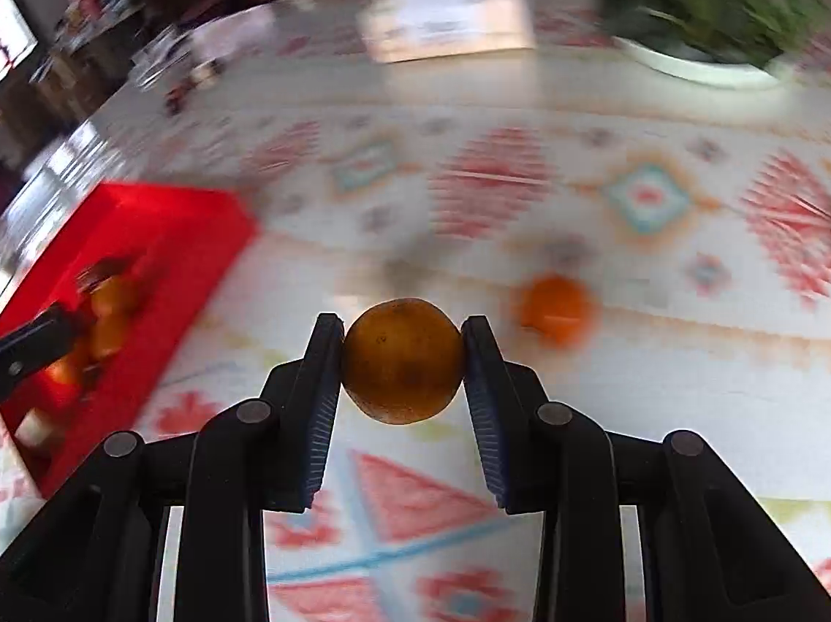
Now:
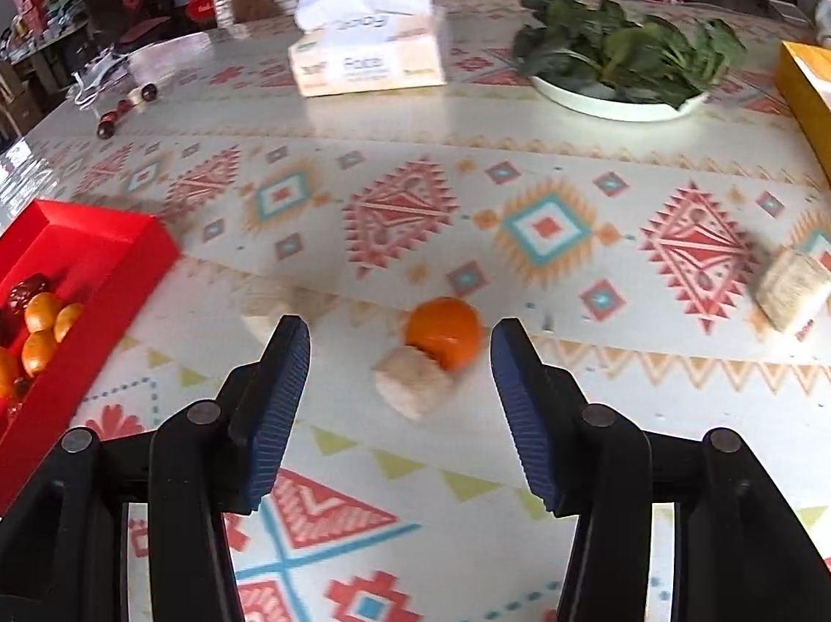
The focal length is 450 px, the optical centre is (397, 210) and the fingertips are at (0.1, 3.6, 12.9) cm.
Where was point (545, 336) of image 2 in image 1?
[654, 313]
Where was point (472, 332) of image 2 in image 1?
[580, 309]
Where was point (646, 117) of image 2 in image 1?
[737, 79]
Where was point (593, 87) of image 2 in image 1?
[682, 49]
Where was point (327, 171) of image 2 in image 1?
[412, 139]
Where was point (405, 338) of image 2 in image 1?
[513, 317]
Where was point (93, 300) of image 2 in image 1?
[167, 281]
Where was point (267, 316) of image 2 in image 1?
[354, 296]
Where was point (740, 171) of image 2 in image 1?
[830, 139]
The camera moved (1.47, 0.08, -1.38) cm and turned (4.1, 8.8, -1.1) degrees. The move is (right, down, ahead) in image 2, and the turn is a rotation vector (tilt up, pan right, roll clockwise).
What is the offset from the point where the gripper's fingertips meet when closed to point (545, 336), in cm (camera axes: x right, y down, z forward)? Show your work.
Match in image 1: (654, 313)
Lens distortion: too large to triangulate
Estimated depth: about 19.5 cm
Right of the camera: about 6.9 cm
Down from the camera: about 5.8 cm
Offset = (right, down, depth) - fingertips = (6.9, 5.8, 19.5) - (0.1, 3.6, 12.9) = (6.8, 2.2, 6.6) cm
Between the fingers? no
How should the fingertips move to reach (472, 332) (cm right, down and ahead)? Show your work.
Match in image 1: (580, 309)
Lens distortion: too large to triangulate
Estimated depth: about 17.7 cm
Right of the camera: about 3.1 cm
Down from the camera: about 5.0 cm
Offset = (right, down, depth) - fingertips = (3.1, 5.0, 17.7) - (0.1, 3.6, 12.9) = (3.0, 1.4, 4.8) cm
Between the fingers? no
